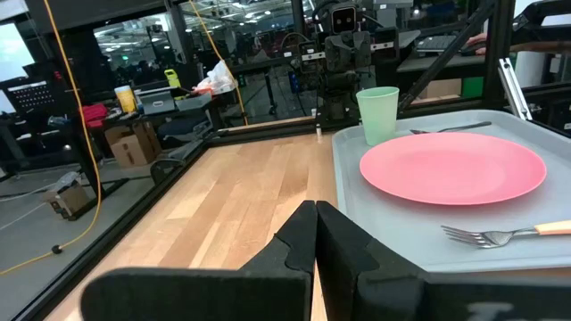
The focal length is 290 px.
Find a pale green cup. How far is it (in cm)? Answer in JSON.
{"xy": [377, 99], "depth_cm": 54.2}
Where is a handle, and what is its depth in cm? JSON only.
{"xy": [550, 230], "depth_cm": 29.9}
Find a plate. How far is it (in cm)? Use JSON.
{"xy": [449, 168], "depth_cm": 45.5}
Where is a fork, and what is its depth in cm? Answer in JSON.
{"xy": [492, 239], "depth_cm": 30.9}
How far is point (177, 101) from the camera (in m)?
2.040
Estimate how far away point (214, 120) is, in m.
2.236
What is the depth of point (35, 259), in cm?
199.8
